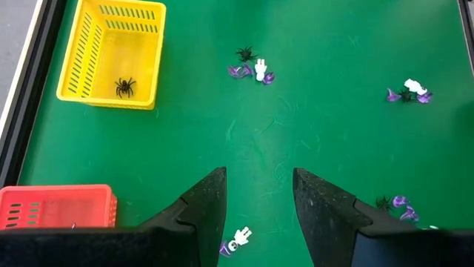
Prompt: Should the camera swing right or left to bring the black spider at pixel column 124, row 85 toward the centre of the view?
(1) left
(2) right
Response: 1

Prompt: If a person looks straight into the lens, is the small purple trinket at pixel column 401, row 200 on their right side relative to the black spider at pixel column 124, row 85?
(1) yes
(2) no
Response: 2

Prompt: In a top-to-bottom list of what's in the photo, would the black spider at pixel column 124, row 85 be placed ahead of the small purple trinket at pixel column 401, row 200?
(1) no
(2) yes
Response: 2

Prompt: Which way must the camera pan, left or right, for the small purple trinket at pixel column 401, row 200 to leave the frame without ever passing the middle?
(1) right
(2) left
Response: 2

